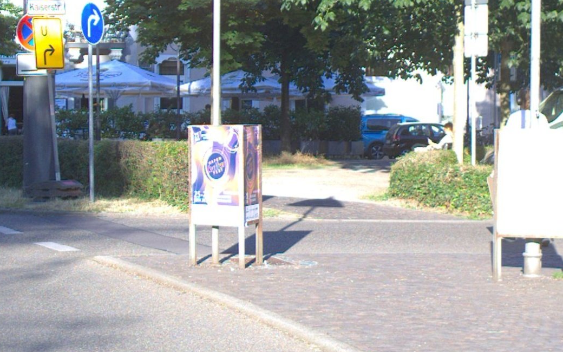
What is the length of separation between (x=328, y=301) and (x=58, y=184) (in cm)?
1352

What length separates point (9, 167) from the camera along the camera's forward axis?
1311 inches

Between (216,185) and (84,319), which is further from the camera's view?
(216,185)

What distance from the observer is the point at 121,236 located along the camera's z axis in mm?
22180

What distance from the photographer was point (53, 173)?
2751 centimetres

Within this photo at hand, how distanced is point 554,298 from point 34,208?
12914mm

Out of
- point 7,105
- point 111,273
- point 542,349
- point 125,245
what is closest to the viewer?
point 542,349

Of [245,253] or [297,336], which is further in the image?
[245,253]

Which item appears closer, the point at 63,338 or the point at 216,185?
the point at 63,338

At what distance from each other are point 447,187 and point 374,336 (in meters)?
14.7

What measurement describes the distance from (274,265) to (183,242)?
442 centimetres

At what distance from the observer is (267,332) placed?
12.9 meters

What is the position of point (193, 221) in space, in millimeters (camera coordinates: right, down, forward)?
(-1176, 609, 24769)

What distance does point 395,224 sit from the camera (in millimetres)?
24980

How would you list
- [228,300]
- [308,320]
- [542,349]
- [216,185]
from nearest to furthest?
[542,349] → [308,320] → [228,300] → [216,185]

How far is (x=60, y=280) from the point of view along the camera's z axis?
1680 cm

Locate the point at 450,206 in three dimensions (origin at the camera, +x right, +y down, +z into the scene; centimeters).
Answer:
(243, 44, 2686)

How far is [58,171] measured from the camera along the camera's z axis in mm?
27517

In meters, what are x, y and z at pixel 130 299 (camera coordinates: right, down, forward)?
(-1.22, 1.00, 15.06)

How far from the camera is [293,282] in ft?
52.5

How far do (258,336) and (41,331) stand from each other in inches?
60.8

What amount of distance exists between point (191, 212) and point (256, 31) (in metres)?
16.7

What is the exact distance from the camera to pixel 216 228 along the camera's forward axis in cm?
2388
